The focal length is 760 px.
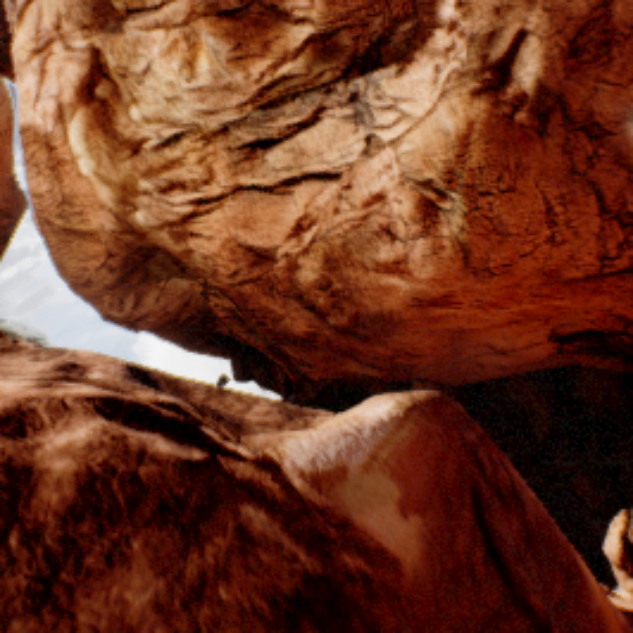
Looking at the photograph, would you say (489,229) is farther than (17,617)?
Yes

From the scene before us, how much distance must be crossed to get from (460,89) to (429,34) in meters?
2.07

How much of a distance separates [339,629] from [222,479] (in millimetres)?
1086

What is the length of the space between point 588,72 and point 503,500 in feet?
52.6

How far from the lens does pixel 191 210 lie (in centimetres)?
2296

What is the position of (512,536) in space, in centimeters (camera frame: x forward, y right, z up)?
(689, 160, -181)

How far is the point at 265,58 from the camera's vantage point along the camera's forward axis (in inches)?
869

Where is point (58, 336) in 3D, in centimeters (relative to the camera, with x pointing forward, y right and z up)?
(6539, -2297, -163)

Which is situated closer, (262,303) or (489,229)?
(489,229)

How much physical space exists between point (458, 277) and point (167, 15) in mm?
11825

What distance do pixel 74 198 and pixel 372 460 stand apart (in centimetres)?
2123

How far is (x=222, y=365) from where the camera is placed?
5362 centimetres

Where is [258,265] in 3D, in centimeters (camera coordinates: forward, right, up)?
(2293, -187, 163)

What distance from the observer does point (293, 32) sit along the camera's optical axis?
21.7 metres

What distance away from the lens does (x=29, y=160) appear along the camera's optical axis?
83.0 ft

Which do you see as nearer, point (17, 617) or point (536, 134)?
point (17, 617)

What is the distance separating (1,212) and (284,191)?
28.6 m

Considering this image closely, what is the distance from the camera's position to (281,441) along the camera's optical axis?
561 centimetres

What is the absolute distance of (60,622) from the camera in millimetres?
3887

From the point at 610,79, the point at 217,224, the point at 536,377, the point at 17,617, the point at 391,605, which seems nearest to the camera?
the point at 17,617

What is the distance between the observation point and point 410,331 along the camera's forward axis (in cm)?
2263

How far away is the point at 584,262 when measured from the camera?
20733 millimetres

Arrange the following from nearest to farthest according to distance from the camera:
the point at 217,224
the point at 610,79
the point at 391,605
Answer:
the point at 391,605, the point at 610,79, the point at 217,224
